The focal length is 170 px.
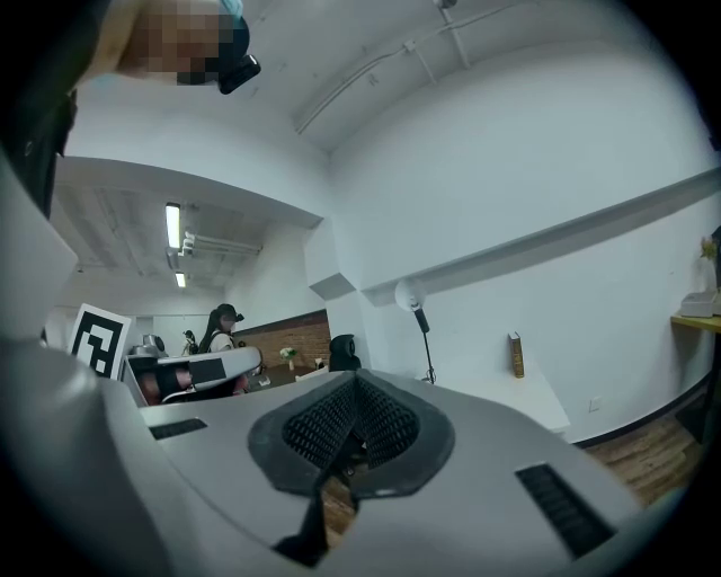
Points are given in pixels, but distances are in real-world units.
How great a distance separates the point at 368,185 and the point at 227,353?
4.923 ft

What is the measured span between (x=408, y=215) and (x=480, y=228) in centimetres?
46.8

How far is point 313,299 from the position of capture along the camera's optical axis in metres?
1.785

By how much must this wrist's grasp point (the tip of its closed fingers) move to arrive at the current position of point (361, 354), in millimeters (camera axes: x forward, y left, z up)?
(1137, -16, -464)

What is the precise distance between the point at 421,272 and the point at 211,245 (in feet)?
11.317

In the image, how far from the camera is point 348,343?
3.820ft

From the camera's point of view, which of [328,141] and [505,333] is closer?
[505,333]

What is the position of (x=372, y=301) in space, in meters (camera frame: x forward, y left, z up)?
(1.398, -0.103, -0.123)

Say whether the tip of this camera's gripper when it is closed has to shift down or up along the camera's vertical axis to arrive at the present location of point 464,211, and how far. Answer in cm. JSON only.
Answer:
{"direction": "up", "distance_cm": 49.3}

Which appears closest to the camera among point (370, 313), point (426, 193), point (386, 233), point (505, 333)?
point (505, 333)

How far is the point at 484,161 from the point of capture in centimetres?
75.6

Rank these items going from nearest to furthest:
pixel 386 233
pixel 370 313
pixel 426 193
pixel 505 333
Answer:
pixel 505 333 < pixel 426 193 < pixel 386 233 < pixel 370 313

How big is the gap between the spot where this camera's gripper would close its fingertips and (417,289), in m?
0.698

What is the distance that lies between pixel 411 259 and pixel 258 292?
2848mm

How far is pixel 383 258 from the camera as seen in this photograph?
119.7 centimetres

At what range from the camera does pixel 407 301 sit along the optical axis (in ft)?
2.534

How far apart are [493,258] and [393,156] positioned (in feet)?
3.515

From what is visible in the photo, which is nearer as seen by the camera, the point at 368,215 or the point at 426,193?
the point at 426,193

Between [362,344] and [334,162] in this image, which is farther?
[334,162]

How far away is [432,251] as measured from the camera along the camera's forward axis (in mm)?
981

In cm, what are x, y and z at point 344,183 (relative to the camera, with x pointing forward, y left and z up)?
(149.2, 15.1, 99.9)

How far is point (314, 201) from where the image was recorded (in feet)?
4.418

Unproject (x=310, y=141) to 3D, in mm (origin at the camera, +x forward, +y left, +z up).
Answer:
(1463, 531, 1559)

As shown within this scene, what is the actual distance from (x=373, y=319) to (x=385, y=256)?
0.508m

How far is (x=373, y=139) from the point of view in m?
1.288

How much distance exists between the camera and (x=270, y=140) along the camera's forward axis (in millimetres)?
1105

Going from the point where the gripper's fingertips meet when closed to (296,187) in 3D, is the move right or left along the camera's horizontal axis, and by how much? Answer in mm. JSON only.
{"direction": "left", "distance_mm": 505}
